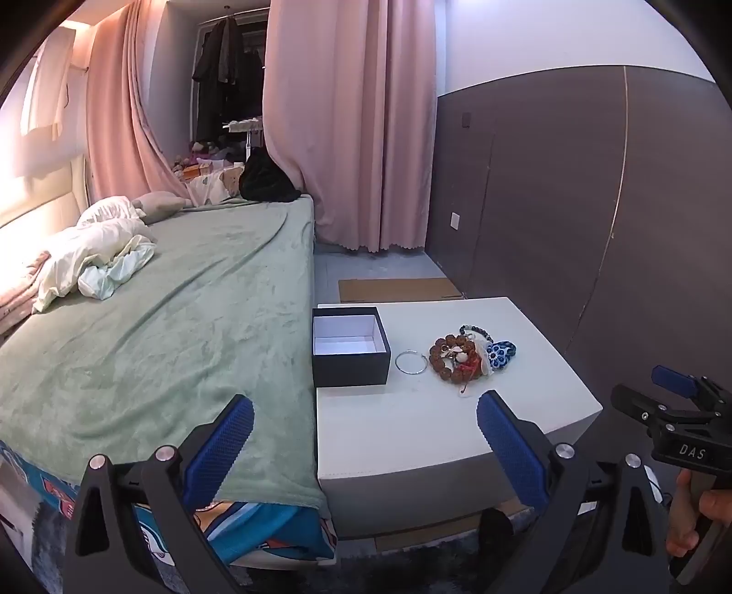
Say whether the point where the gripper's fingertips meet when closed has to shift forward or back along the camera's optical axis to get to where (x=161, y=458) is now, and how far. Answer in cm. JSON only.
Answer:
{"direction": "back", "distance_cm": 7.3}

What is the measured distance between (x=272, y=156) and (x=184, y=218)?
63.2 centimetres

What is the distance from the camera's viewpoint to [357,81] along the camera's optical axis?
1.280 meters

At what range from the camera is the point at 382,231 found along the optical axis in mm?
1875

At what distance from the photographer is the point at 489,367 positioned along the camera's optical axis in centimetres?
40.8

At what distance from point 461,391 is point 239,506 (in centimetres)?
33.4

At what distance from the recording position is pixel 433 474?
0.976ft

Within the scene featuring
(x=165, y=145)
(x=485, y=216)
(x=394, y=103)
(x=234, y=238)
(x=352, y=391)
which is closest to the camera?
(x=352, y=391)

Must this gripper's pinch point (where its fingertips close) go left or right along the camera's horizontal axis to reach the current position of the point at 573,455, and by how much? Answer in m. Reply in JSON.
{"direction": "right", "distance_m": 0.061}

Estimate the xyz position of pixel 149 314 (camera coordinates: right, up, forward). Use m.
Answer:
(-0.494, -0.003, 0.503)

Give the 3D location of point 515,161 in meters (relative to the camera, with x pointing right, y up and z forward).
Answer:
(0.624, 0.634, 0.933)

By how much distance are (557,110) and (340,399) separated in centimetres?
111.8

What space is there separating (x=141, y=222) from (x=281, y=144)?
2.950ft

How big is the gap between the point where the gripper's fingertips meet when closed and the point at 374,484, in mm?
230

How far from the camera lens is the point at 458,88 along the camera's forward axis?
128.1 centimetres

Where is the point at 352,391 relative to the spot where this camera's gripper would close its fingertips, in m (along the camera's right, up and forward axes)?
(-0.019, -0.075, 0.253)

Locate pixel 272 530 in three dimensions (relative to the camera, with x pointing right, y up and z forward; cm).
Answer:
(-10.2, -23.7, 22.6)

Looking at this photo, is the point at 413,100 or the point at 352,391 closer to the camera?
the point at 352,391

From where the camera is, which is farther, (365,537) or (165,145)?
(165,145)

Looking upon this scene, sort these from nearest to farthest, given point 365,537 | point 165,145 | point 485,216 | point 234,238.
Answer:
point 365,537, point 234,238, point 485,216, point 165,145

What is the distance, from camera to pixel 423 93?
4.470ft

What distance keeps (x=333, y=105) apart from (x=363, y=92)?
21.0 cm

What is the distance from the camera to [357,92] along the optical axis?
1325mm

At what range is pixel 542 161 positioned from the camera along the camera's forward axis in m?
0.780

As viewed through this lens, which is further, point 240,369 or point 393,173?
point 393,173

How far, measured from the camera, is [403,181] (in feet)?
5.584

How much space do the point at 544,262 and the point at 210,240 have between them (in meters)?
1.266
